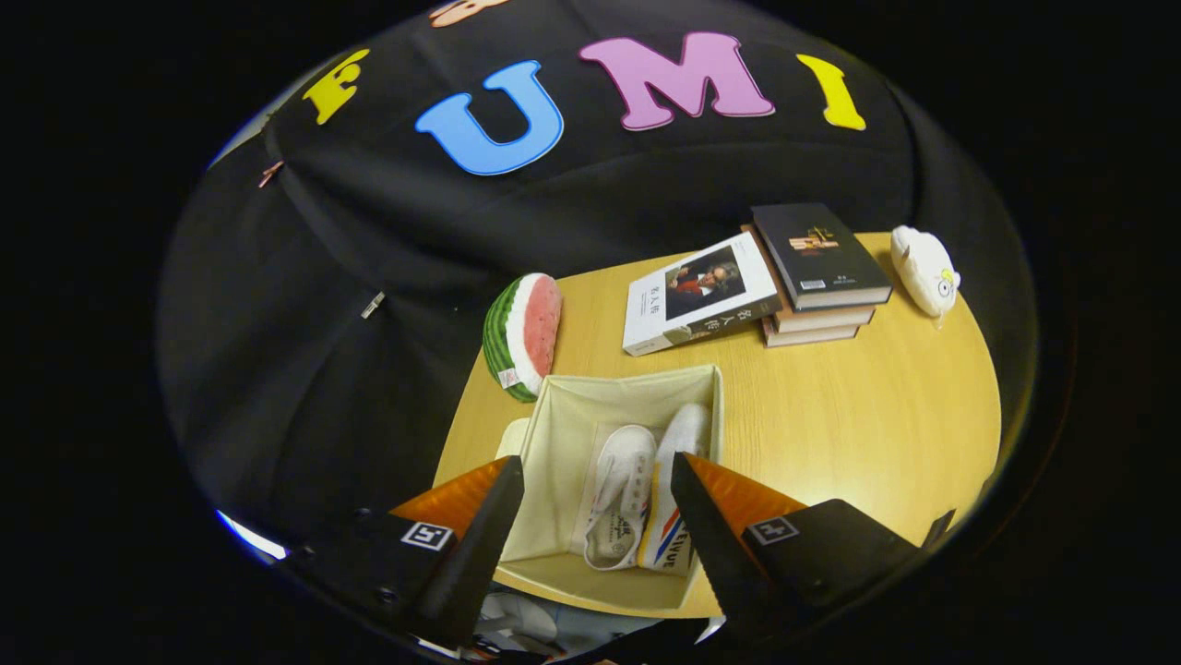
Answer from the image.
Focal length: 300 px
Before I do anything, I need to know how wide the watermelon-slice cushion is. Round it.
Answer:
15 centimeters
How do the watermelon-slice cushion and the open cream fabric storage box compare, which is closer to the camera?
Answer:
The open cream fabric storage box
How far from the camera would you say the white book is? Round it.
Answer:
45 centimeters
